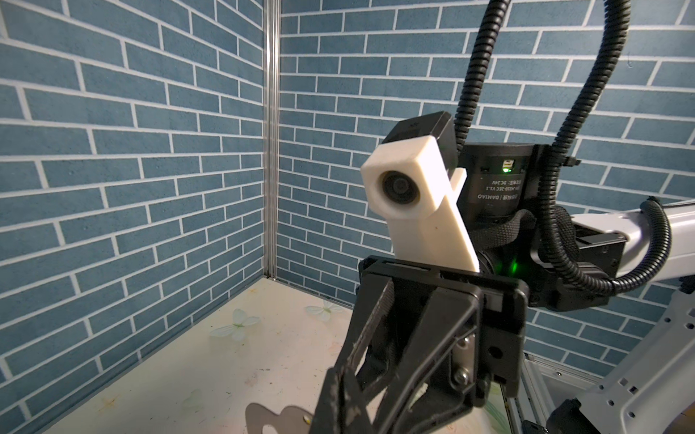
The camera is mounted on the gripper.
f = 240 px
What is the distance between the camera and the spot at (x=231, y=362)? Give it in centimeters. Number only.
52.6
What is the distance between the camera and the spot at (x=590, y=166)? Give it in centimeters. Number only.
48.6
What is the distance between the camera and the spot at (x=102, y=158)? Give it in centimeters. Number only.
39.1
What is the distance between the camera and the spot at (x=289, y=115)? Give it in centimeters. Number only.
70.6
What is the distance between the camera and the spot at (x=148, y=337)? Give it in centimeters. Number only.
53.1
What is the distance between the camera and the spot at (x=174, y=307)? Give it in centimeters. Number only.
57.7
